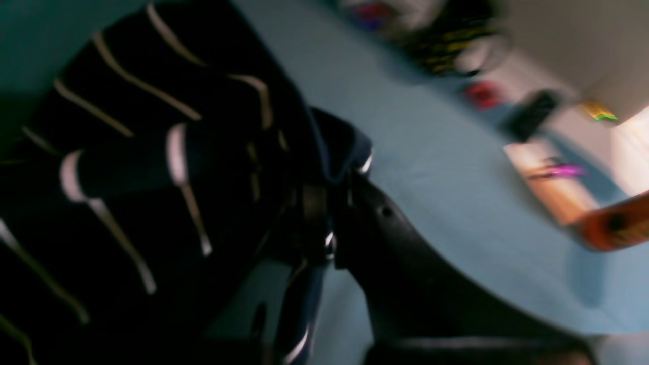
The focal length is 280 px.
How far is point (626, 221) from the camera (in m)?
0.341
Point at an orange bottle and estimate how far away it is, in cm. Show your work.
Position in the image: (614, 227)
Opposite edges: (611, 206), (626, 247)
Size in the image = sqrt((626 - 611)^2 + (247 - 206)^2) = 44 px
Actual size ≈ 5.6 cm
Distance = focal length * actual size / size in the image = 280 * 5.6 / 44 = 35.6 cm
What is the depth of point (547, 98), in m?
0.479
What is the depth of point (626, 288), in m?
0.369
